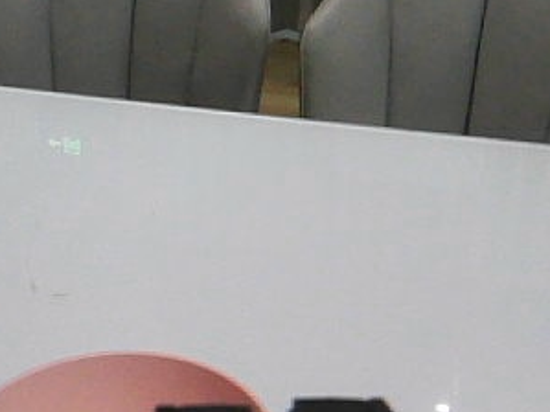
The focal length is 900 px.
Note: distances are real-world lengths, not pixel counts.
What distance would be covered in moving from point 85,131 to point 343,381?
45.9cm

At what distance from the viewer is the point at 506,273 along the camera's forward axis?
63.5cm

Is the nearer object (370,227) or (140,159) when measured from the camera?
(370,227)

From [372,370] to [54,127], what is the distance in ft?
1.58

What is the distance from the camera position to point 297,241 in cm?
67.1

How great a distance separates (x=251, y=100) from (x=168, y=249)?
0.67 metres

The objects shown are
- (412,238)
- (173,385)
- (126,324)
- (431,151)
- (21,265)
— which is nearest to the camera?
(173,385)

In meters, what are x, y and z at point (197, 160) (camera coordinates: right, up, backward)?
(-0.070, 0.041, -0.812)

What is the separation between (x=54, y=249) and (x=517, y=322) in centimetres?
32.5

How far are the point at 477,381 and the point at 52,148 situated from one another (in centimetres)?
47.5

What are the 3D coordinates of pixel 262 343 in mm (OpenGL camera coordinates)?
(-8, -83, -545)

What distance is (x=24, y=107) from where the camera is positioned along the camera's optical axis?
93.2 centimetres

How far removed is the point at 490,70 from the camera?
1298 millimetres

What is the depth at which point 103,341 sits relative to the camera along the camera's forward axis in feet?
1.78

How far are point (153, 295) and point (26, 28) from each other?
0.89m

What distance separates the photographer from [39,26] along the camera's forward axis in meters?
1.38

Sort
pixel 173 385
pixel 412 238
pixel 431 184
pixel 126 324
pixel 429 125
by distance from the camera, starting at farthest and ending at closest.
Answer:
1. pixel 429 125
2. pixel 431 184
3. pixel 412 238
4. pixel 126 324
5. pixel 173 385

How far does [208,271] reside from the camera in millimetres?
626

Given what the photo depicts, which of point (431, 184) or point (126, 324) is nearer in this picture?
point (126, 324)

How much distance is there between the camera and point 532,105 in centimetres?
127.7

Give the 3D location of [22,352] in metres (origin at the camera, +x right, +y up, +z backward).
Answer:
(-0.148, -0.086, -0.526)

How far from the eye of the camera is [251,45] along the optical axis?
4.170 ft

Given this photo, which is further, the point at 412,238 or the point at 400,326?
the point at 412,238
